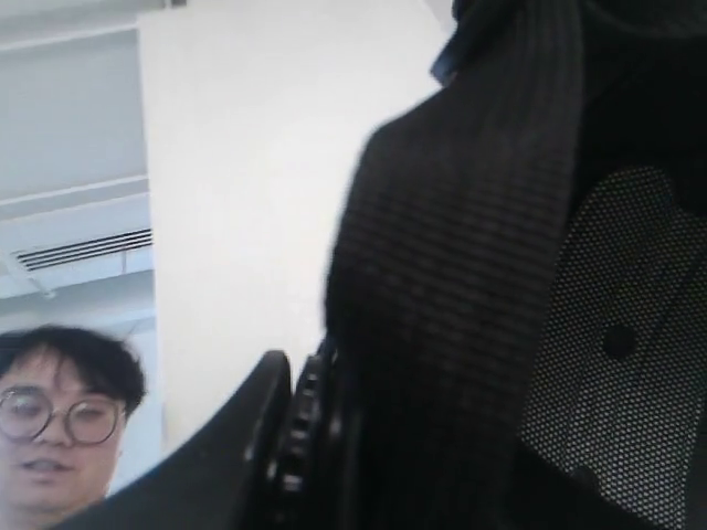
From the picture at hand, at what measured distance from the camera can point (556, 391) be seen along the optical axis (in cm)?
17.8

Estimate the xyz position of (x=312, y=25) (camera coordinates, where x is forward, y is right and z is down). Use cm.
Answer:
(105.9, -7.7, -41.8)

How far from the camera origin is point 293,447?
0.08 metres

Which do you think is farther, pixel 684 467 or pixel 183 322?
pixel 183 322

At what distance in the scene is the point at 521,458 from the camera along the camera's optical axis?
7.4 centimetres

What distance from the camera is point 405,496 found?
0.07 meters

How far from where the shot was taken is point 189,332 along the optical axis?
0.82 m

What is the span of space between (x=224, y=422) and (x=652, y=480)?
149mm

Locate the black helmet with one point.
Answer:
(497, 276)

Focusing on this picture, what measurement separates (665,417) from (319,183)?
77.8 centimetres

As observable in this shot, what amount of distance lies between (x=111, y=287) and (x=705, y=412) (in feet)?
8.23

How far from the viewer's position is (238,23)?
1057 millimetres

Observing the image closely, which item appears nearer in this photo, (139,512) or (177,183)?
(139,512)

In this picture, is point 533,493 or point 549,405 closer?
point 533,493

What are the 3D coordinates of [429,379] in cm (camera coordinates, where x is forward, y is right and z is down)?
(6.2, 0.9, 1.6)

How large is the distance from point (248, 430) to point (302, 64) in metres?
1.01

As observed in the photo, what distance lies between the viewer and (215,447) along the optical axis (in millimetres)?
78

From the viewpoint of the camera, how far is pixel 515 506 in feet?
0.21
